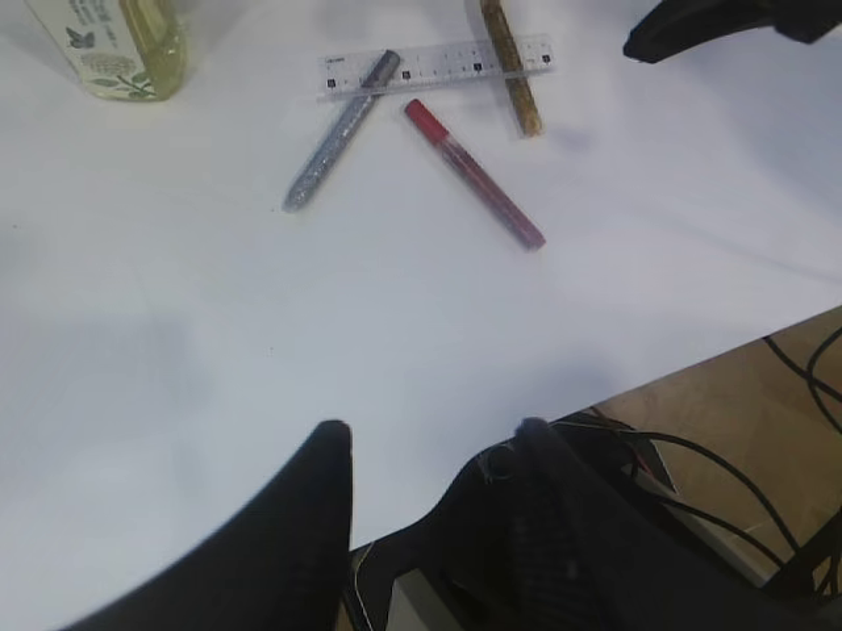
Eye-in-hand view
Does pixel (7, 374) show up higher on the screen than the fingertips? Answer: yes
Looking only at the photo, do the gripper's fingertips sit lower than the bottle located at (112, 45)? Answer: yes
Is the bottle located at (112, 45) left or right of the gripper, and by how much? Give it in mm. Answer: left: 169
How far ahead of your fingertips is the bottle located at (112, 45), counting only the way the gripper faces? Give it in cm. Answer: 27.0
